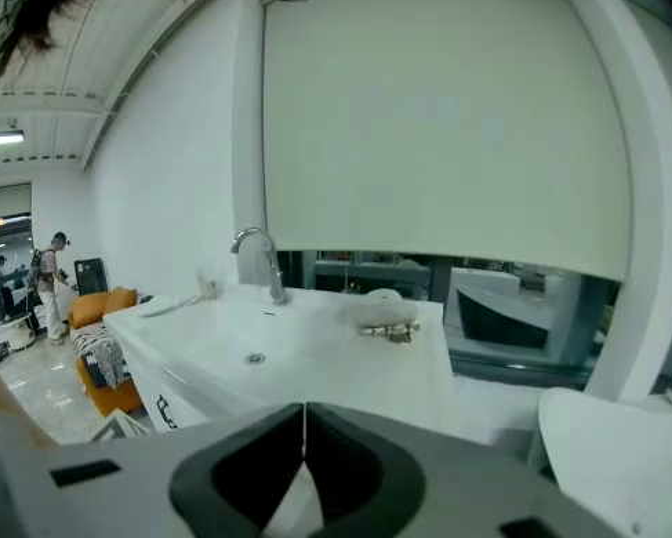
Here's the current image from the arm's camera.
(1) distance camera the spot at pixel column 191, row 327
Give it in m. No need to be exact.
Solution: 0.60m
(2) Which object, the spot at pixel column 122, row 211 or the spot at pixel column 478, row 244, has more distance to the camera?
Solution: The spot at pixel column 122, row 211
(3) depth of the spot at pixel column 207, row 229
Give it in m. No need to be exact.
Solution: 0.87m
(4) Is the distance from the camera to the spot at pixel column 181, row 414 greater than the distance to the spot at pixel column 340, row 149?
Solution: Nope
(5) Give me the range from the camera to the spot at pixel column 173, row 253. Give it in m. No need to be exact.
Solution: 1.01m
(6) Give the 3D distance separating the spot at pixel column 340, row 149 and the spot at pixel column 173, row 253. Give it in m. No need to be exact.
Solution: 1.06m
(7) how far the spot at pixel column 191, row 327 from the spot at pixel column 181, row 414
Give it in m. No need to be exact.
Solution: 0.31m
